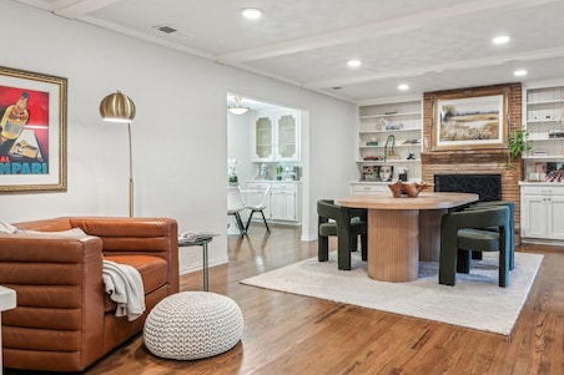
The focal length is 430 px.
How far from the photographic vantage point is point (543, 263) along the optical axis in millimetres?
4942

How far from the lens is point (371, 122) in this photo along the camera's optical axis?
8.33 meters

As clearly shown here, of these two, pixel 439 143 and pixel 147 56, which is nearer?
pixel 147 56

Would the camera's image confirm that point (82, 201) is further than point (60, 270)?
Yes

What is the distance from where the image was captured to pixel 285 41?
14.6 ft

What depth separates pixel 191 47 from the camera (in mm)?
4714

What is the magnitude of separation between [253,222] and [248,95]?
3762 mm

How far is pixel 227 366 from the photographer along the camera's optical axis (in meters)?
2.54

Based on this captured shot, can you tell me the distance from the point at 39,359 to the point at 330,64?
14.0 feet

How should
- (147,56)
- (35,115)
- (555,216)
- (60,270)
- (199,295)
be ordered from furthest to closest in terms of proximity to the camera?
(555,216) → (147,56) → (35,115) → (199,295) → (60,270)

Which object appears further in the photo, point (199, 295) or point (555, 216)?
point (555, 216)

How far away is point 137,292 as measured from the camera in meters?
2.72

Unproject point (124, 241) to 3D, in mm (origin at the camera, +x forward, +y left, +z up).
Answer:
(3309, 1144, -386)

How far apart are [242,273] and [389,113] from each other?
15.6 ft

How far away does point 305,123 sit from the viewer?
6912 mm

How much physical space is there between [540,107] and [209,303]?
608cm

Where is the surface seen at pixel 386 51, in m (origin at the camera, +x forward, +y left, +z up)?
(4.80, -1.19, 1.55)

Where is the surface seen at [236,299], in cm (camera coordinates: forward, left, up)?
(378, 37, -94)

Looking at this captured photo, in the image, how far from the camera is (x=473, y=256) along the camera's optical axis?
5.09 metres

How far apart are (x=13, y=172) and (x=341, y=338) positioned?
273cm

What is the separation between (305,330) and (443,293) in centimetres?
143

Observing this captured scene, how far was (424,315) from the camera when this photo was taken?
3.23 meters

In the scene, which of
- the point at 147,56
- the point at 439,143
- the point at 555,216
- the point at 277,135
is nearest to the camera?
the point at 147,56
